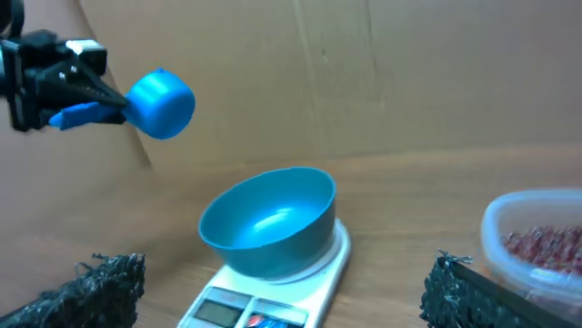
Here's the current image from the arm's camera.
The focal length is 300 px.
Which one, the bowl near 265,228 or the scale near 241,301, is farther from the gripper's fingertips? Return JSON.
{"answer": "bowl"}

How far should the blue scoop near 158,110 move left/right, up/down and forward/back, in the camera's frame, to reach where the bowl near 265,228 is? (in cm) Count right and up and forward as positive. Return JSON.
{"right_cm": 12.5, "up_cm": -15.5, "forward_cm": 5.9}

